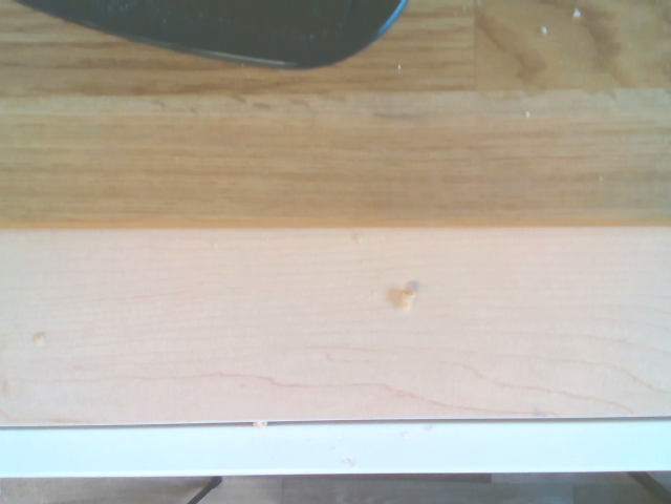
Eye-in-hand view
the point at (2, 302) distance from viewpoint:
8.6 inches
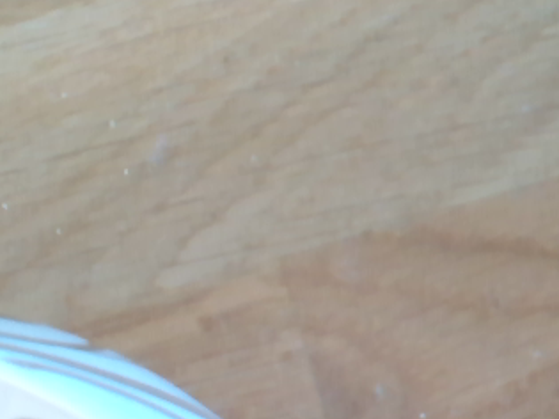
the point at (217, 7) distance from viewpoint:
7.0 inches
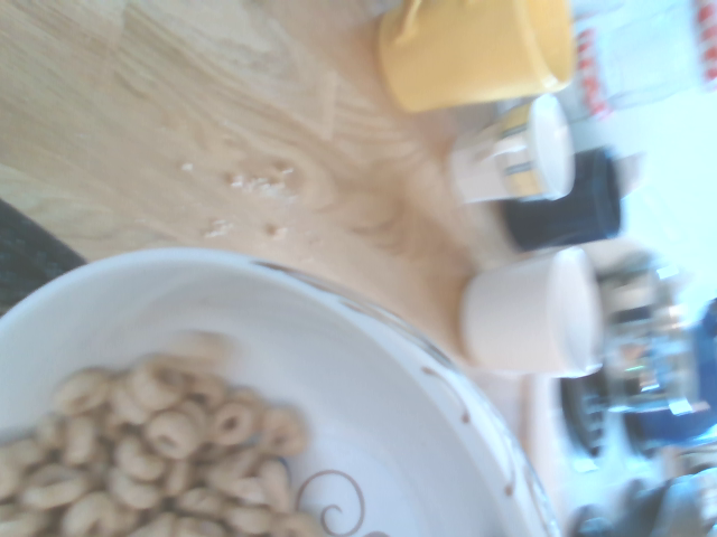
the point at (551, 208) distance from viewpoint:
23.7 inches
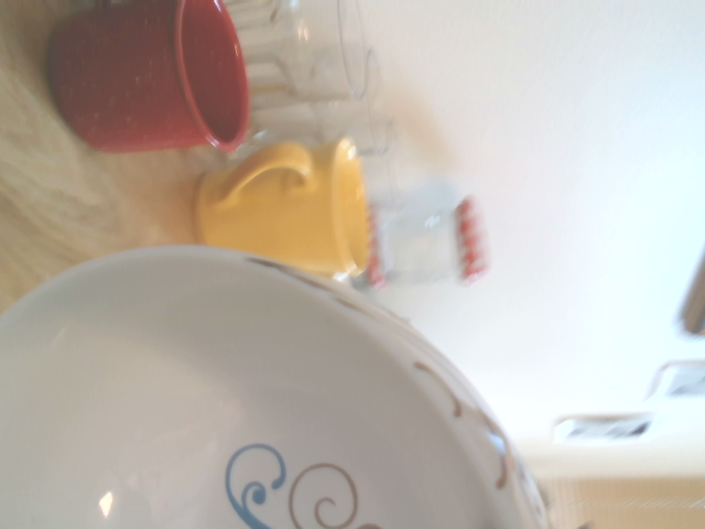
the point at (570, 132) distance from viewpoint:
25.5 inches
